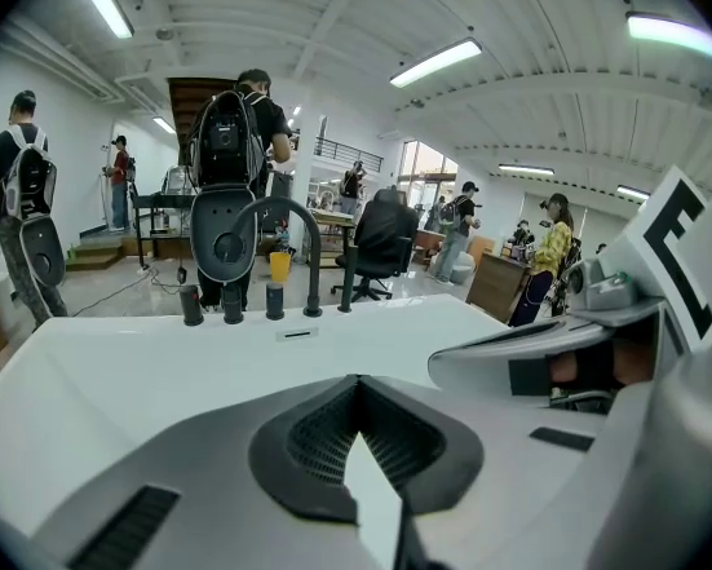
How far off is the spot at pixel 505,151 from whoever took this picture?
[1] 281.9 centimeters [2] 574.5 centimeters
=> [1] 281.9 centimeters
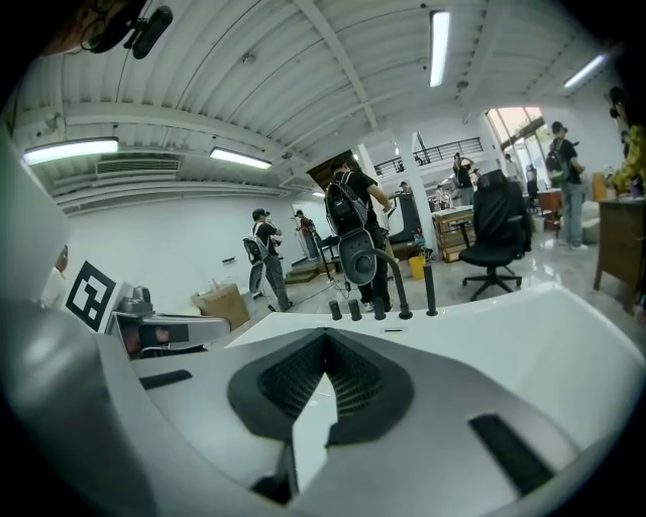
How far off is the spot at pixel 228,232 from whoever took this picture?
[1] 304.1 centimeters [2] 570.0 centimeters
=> [1] 304.1 centimeters
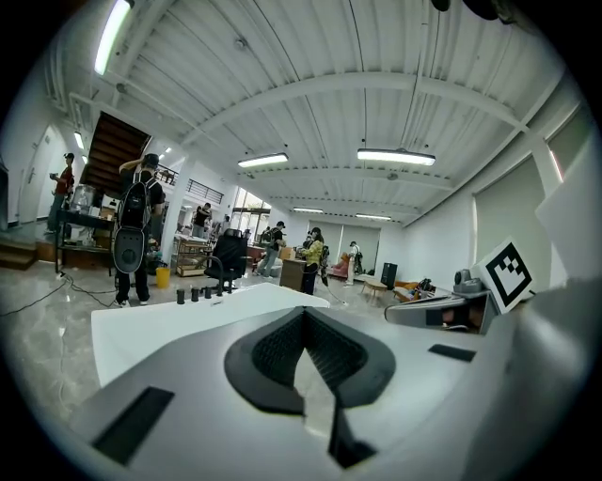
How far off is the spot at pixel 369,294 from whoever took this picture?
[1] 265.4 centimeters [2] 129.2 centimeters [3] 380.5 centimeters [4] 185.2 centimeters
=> [3] 380.5 centimeters
